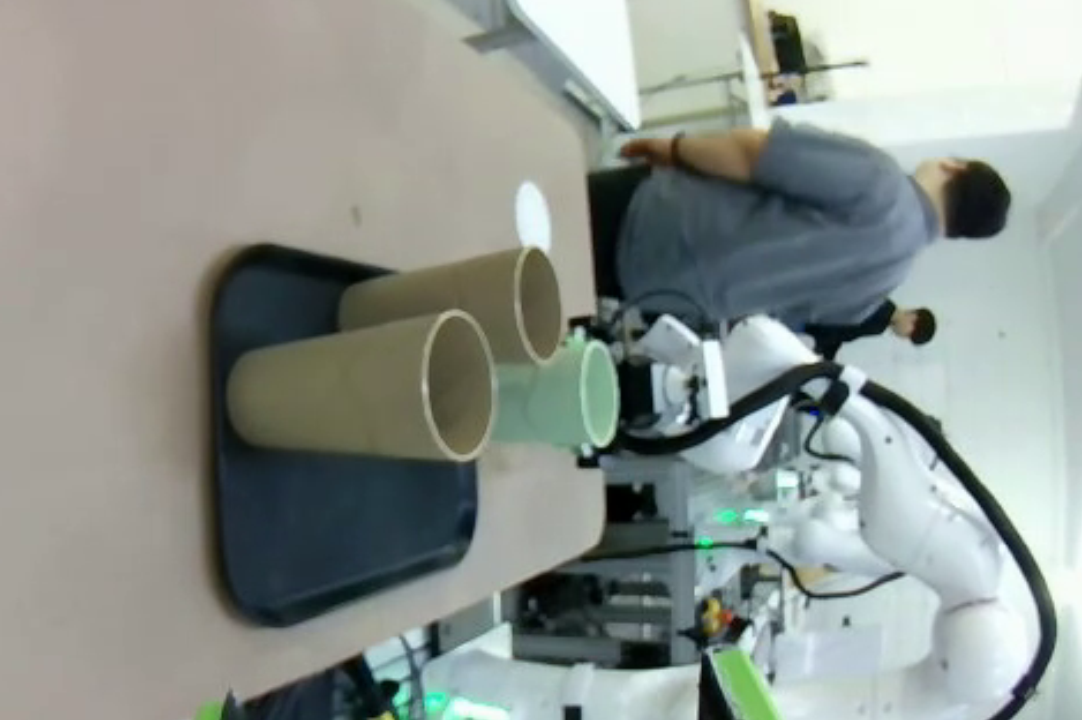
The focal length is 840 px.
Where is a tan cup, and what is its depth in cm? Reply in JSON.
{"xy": [402, 388], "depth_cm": 45.3}
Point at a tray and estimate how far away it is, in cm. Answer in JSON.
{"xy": [321, 531], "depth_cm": 61.2}
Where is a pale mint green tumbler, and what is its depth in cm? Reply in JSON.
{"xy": [561, 400], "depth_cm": 65.3}
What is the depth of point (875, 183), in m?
1.496
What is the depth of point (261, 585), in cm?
55.1
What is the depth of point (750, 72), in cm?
326.5
